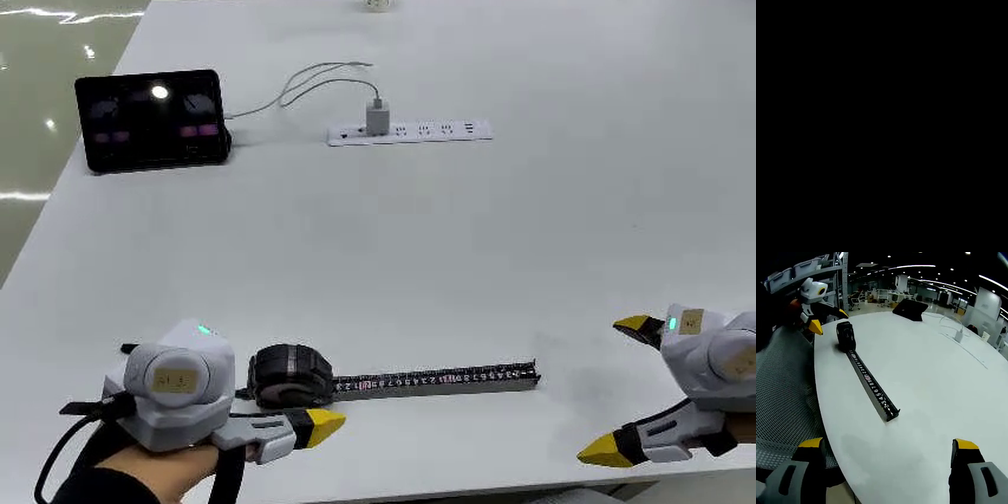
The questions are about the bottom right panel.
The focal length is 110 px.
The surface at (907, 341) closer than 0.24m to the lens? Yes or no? no
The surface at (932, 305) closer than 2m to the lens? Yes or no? no
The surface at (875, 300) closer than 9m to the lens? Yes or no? yes
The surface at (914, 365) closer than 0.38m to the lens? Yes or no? yes
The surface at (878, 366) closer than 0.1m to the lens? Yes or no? no
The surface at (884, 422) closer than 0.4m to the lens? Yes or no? yes
